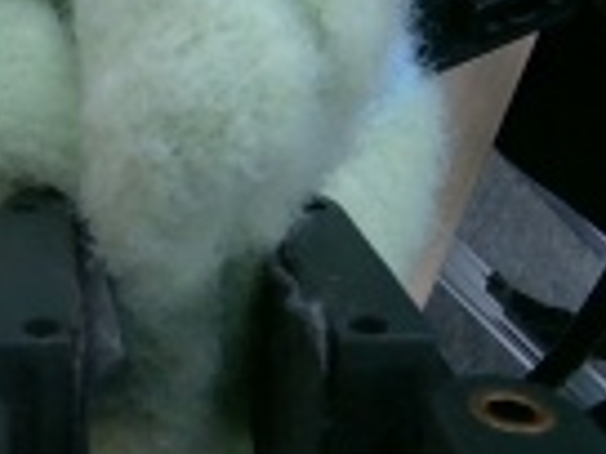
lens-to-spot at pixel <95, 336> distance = 9 cm
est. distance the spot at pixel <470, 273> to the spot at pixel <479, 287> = 2 cm
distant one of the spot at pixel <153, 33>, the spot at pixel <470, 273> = the spot at pixel <470, 273>
